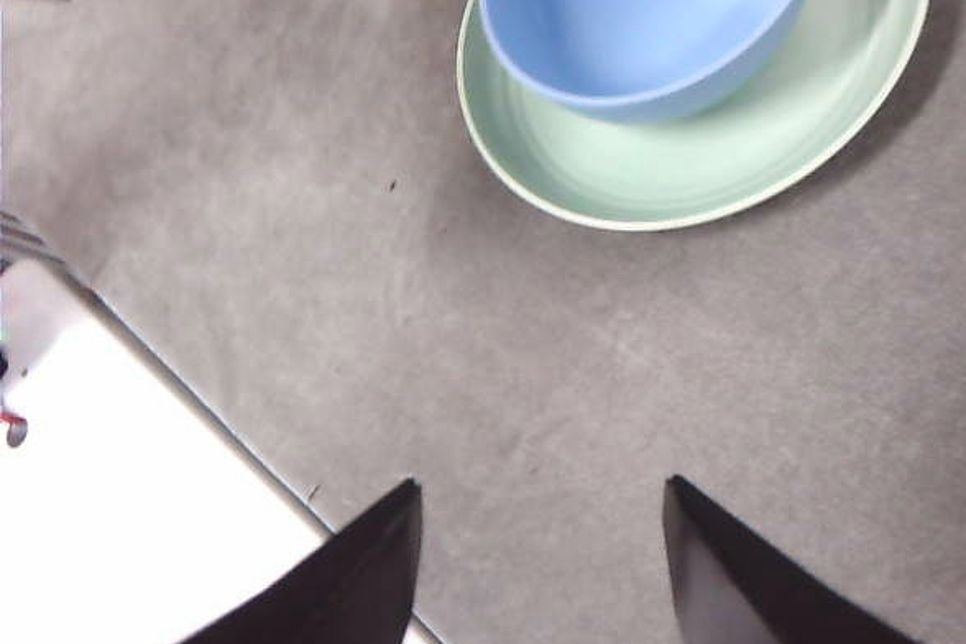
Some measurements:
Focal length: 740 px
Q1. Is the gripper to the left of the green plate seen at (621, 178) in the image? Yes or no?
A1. yes

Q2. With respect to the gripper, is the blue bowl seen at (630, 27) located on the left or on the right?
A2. right

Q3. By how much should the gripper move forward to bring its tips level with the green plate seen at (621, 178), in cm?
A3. Around 22.3 cm to go.

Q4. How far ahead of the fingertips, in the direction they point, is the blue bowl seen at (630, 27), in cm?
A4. 25.6 cm from the fingertips.

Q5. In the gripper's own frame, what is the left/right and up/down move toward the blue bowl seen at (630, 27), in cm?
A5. Shift 4.1 cm to the right and 7.6 cm up.

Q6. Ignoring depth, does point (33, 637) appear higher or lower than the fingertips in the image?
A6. In the image, point (33, 637) appears lower than the fingertips.

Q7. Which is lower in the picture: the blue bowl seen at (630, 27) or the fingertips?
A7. The fingertips are lower in the picture.

